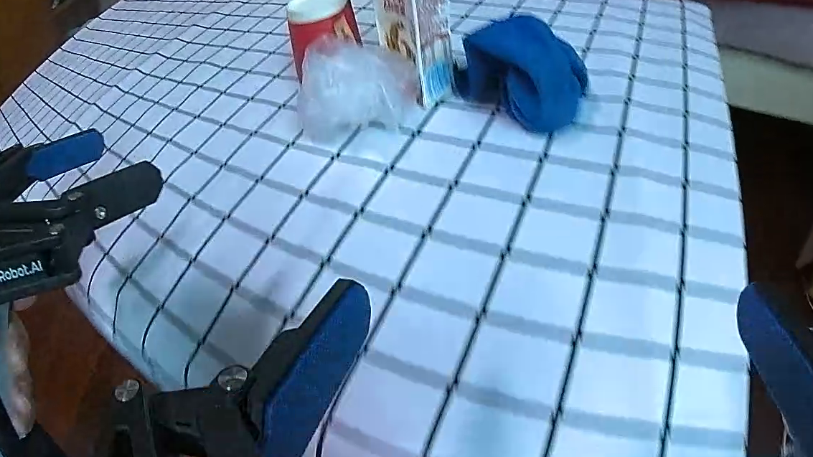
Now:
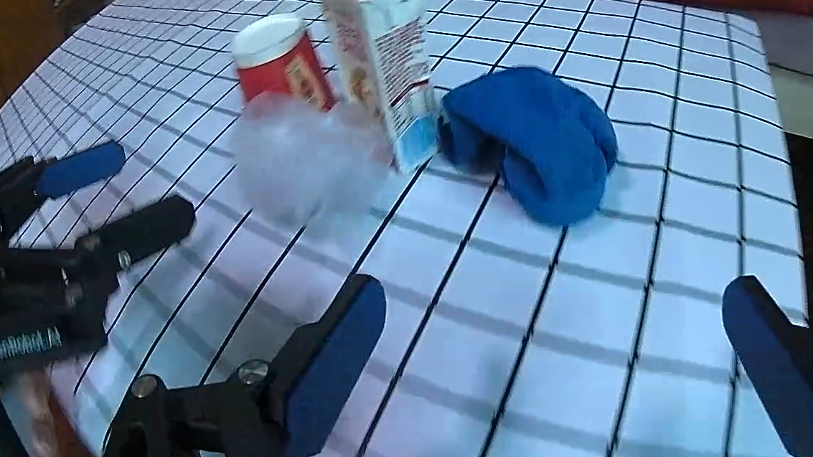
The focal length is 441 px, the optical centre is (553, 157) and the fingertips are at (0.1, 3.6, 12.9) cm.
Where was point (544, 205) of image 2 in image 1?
[536, 108]
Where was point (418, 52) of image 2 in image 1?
[441, 11]
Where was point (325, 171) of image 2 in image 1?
[376, 86]
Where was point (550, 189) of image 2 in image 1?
[540, 94]
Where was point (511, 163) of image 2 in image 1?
[512, 79]
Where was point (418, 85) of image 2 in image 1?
[440, 37]
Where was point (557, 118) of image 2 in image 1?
[548, 49]
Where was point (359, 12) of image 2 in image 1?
out of view
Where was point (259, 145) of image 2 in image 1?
[321, 73]
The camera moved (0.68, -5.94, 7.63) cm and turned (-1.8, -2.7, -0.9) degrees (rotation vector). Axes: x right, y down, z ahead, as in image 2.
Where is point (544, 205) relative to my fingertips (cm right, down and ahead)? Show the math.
In image 1: (536, 108)
Lens distortion: small
Corrected for the turn = (536, 108) rotated by (1.8, 2.7, 0.9) degrees = (558, 94)
Disparity in y = 94 - 205 = -111 px
Pixels from centre = 94 - 157 = -63 px
Depth = (focal length · move down - pixels from centre · move ahead) / disparity = (441 · (-5.94) - (-63) · 7.63) / (-111) = (-2619.54 - (-480.69)) / (-111) = -2138.85 / (-111) = 19.3 cm
Right of the camera = (x - centre x) · depth / focal length = (544 - 553) · 19.3 / 441 = -0.4 cm
Down from the camera = (y - centre y) · depth / focal length = (205 - 157) · 19.3 / 441 = 2.1 cm
Offset = (right, down, depth) - fingertips = (-0.4, 2.1, 19.3) - (0.1, 3.6, 12.9) = (-0.5, -1.5, 6.4) cm
Would closing now pinch that exact spot? no
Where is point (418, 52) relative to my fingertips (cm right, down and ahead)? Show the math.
In image 1: (441, 11)
Lens distortion: too large to triangulate
Estimated depth ≈ 21.4 cm
Right of the camera ≈ -6.9 cm
Down from the camera ≈ -5.4 cm
Offset = (right, down, depth) - fingertips = (-6.9, -5.4, 21.4) - (0.1, 3.6, 12.9) = (-7.0, -9.0, 8.5) cm
Would closing now pinch that exact spot? no
